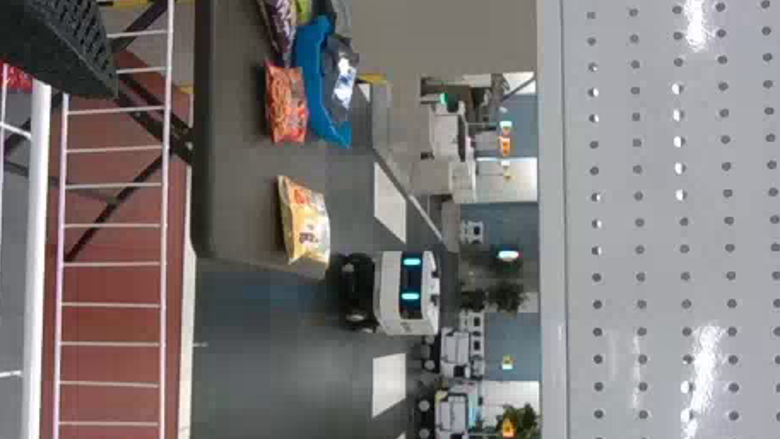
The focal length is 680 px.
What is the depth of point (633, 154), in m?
0.40
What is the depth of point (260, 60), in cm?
138.5
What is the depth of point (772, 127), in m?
0.39
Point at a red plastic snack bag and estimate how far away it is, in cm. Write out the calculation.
Location: (286, 99)
Edges: (285, 68), (288, 140)
Span in the image = sqrt((288 - 285)^2 + (140 - 68)^2) = 72 px
Physical span ≈ 15.2 cm
Depth = focal length * physical span / span in the image = 680 * 15.2 / 72 = 143.6 cm
